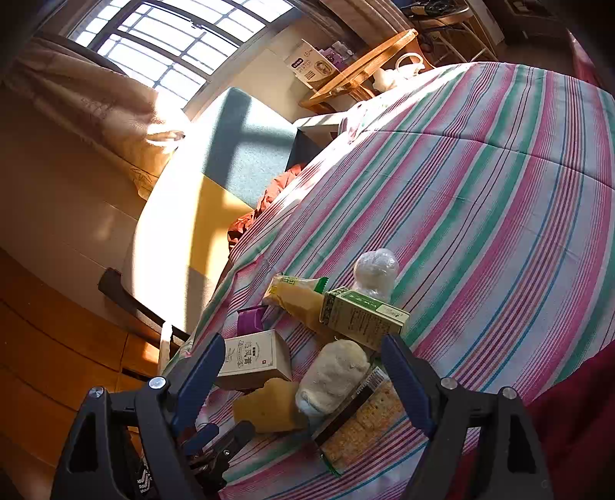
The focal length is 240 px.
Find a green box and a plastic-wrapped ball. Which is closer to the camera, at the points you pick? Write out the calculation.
Green box: pixel (362, 315), depth ≈ 18.2 cm
Plastic-wrapped ball: pixel (377, 269), depth ≈ 20.6 cm
Depths: 18.2 < 20.6
Answer: green box
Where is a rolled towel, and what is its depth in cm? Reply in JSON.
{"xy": [332, 375], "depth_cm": 17.5}
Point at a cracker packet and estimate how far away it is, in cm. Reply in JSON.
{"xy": [365, 419], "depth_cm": 15.8}
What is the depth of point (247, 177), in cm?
87.7
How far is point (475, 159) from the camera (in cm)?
19.8
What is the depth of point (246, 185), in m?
0.889
